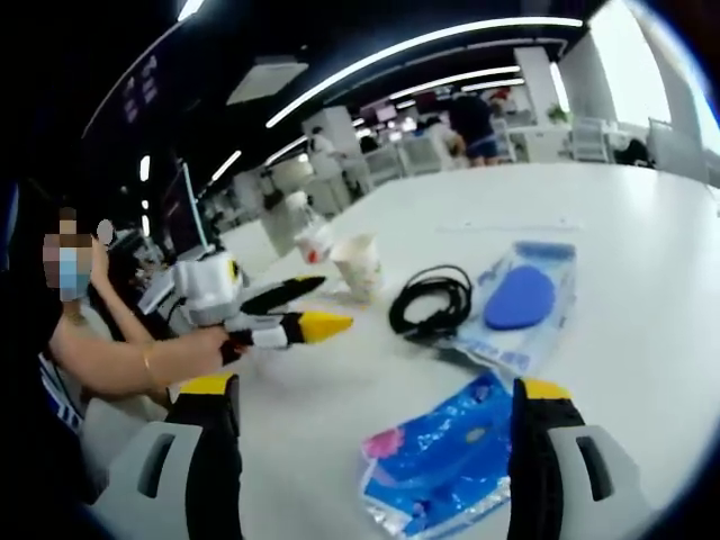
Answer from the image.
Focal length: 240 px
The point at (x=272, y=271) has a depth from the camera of 61.5 centimetres.
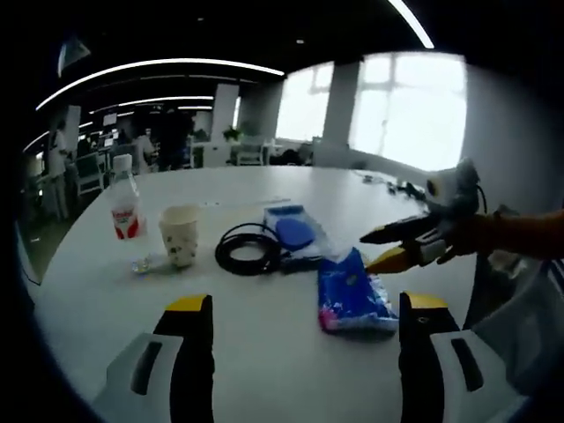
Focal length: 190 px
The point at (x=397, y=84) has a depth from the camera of 183.8 centimetres.
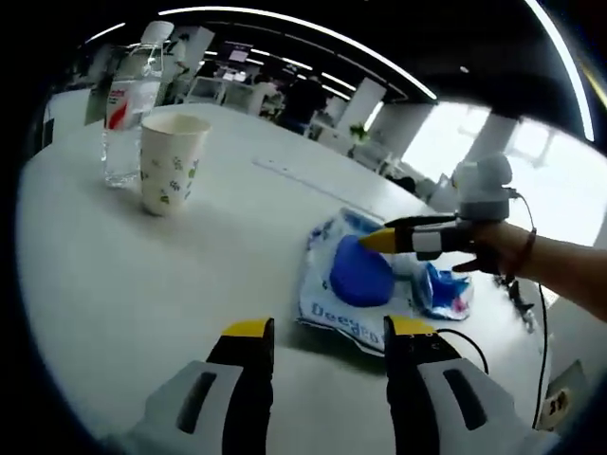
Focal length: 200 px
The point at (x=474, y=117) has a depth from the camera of 224.2 centimetres.
